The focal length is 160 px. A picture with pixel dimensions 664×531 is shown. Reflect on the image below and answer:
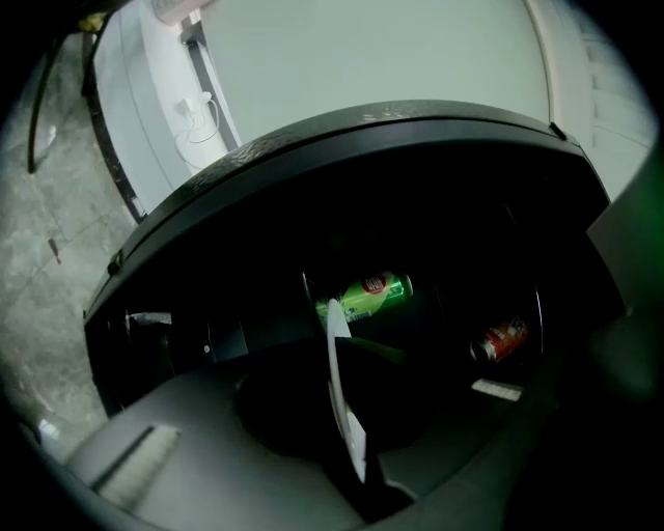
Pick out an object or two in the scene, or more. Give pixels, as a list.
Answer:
- red can (502, 339)
- green can (368, 295)

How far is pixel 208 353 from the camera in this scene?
321mm

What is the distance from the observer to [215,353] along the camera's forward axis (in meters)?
0.325

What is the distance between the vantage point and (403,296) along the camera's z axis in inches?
8.68
